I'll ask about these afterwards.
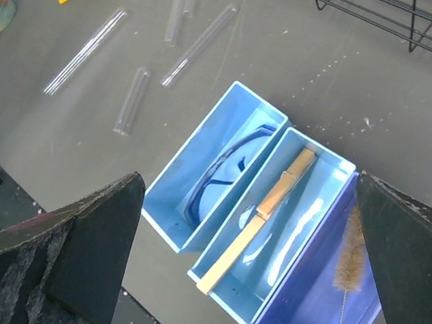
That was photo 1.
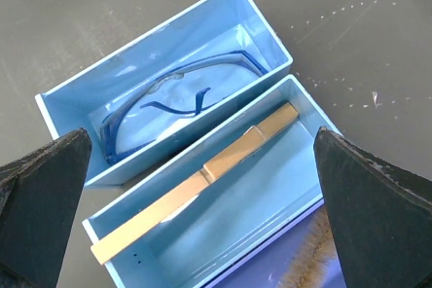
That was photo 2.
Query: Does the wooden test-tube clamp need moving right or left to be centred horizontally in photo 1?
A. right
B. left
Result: B.
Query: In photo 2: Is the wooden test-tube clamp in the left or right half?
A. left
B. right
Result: A.
